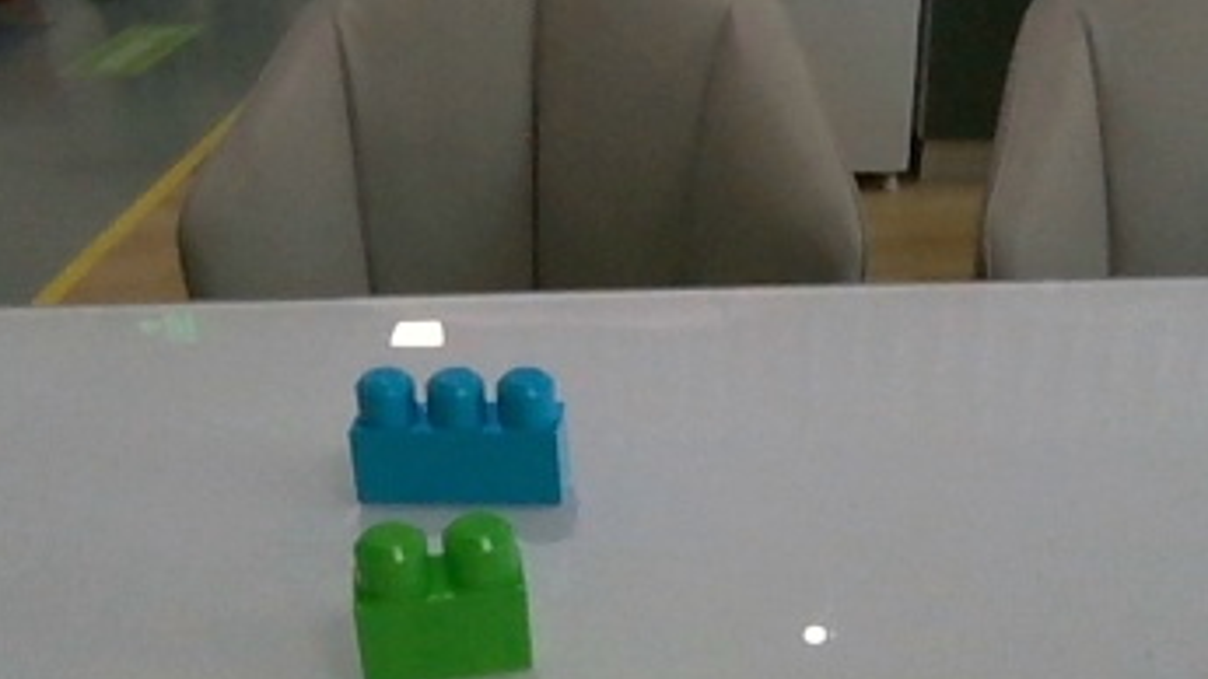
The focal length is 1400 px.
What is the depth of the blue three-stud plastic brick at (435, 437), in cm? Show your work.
Physical size ≈ 9.7 cm
Edge pixels: (351, 437), (565, 437)
Apparent size = 565 − 351 = 214 px
Distance from the camera = focal length × physical size ÷ apparent size = 1400 × 9.7 ÷ 214 = 63.5 cm
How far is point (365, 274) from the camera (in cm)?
104.5
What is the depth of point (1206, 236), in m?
1.022
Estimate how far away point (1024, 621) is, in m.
0.564
